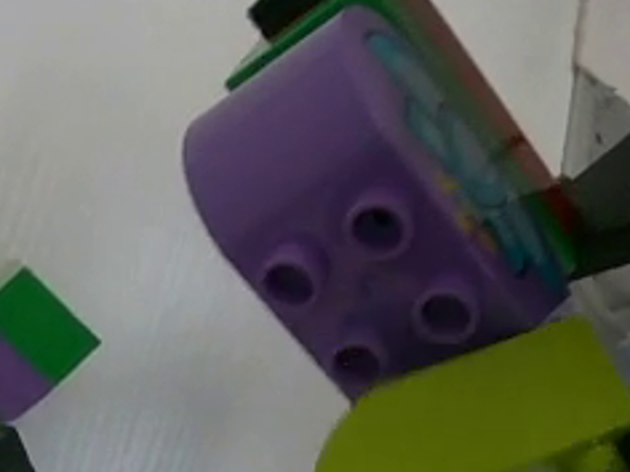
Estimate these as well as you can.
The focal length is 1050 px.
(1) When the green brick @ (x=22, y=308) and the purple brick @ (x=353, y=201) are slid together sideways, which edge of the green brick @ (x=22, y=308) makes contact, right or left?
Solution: right
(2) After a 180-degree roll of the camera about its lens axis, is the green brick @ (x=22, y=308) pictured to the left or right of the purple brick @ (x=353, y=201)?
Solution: right
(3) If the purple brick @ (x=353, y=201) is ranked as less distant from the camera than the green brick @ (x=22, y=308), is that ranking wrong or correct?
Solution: correct
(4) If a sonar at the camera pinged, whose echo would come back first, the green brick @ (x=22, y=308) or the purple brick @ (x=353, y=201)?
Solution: the purple brick
